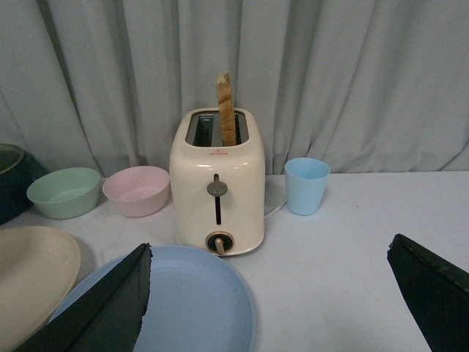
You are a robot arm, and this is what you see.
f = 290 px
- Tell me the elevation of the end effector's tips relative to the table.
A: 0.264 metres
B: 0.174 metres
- A
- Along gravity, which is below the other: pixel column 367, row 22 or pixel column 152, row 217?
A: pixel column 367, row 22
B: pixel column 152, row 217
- B
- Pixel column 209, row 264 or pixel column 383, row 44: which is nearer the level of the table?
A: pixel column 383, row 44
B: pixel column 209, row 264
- B
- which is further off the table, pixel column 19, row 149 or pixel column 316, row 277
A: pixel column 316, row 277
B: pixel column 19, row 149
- B
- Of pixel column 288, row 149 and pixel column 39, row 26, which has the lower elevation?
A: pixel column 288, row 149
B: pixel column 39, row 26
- A
